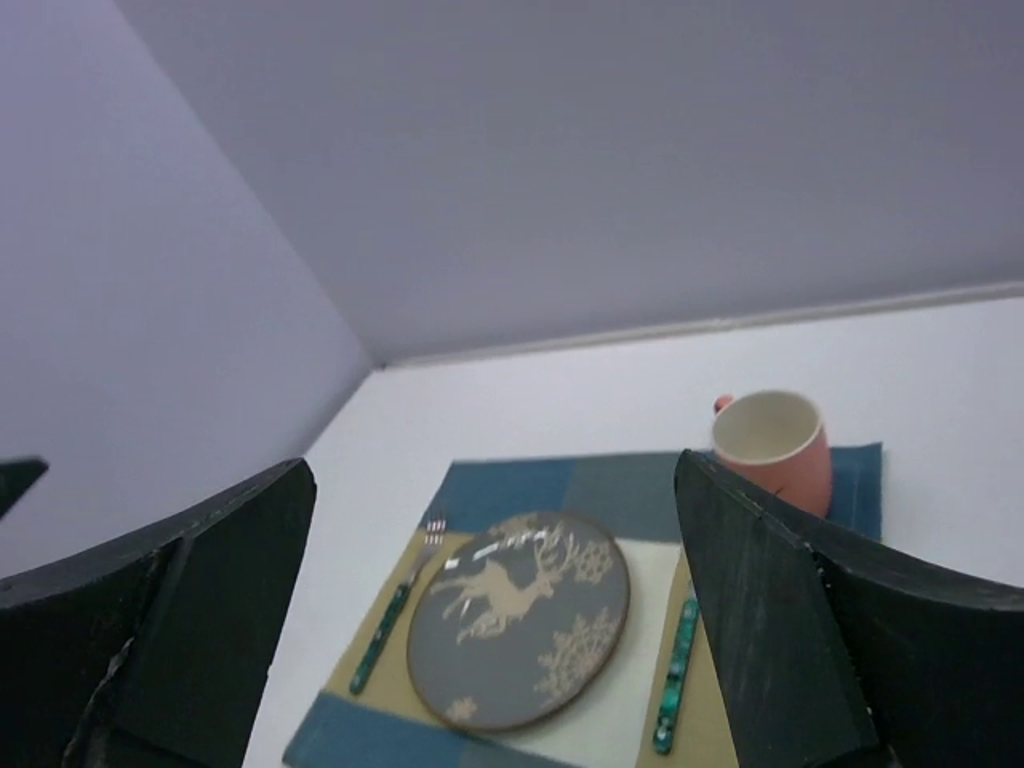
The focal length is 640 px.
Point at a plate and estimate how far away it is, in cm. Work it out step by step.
Location: (520, 615)
Edges: (435, 716), (599, 528)
Size in the image = sqrt((599 - 435)^2 + (716 - 528)^2) = 249 px
Actual size ≈ 21.1 cm
Distance = focal length * actual size / size in the image = 640 * 21.1 / 249 = 54.2 cm
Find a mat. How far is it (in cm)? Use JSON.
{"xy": [528, 488], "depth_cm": 69.6}
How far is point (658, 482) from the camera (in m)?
0.62
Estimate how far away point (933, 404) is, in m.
0.55
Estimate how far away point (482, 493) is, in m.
0.72
